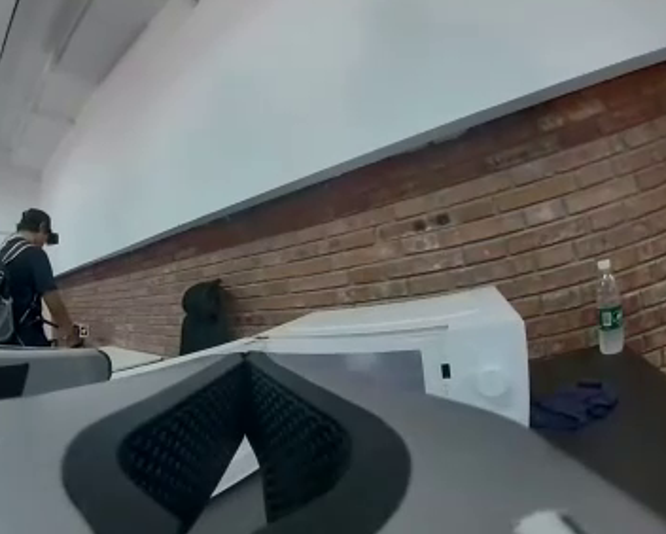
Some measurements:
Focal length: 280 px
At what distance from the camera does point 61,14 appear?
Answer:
approximately 95.7 centimetres
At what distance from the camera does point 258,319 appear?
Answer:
approximately 116.0 centimetres
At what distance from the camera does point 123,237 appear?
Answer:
approximately 142.2 centimetres
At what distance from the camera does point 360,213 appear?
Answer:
approximately 96.2 centimetres
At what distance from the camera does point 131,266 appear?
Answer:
approximately 160.7 centimetres
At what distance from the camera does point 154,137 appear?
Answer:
approximately 126.2 centimetres
